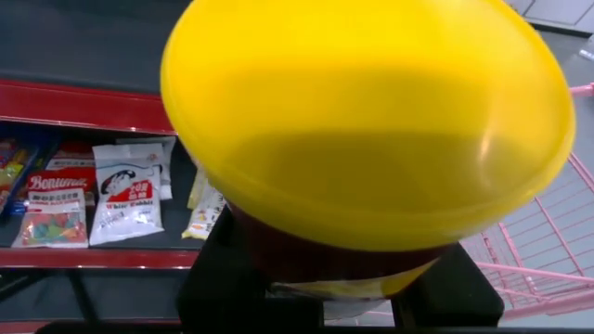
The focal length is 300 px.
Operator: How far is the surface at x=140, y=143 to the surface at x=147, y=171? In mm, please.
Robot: 82 millimeters
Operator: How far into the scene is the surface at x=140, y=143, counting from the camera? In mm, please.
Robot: 708 millimeters
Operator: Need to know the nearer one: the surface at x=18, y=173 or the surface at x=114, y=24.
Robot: The surface at x=114, y=24
